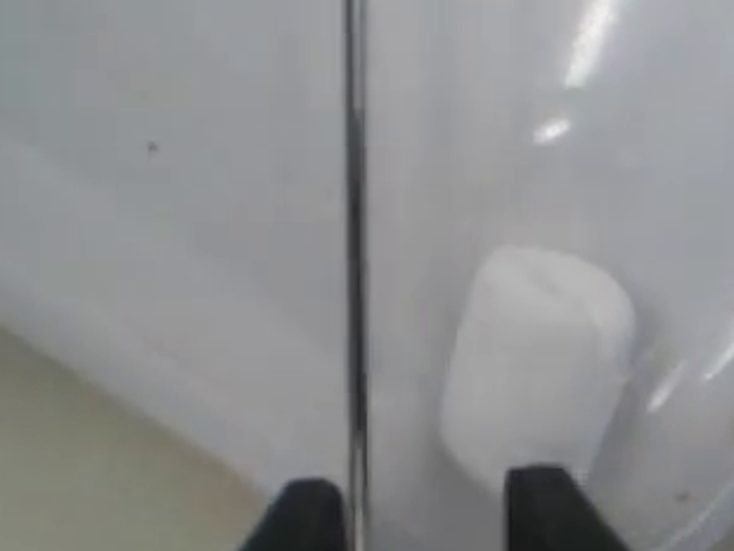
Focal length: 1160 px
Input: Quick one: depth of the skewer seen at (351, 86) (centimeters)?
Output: 14.0 cm.
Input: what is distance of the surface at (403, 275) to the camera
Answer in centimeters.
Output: 14.7 cm, roughly.
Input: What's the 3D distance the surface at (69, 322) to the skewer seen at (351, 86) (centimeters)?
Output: That's roughly 4.6 cm.
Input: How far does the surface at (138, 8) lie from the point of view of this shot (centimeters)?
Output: I'd say 13.6 cm.
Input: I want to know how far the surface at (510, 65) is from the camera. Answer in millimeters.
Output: About 140 mm from the camera.
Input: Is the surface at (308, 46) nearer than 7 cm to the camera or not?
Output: No.
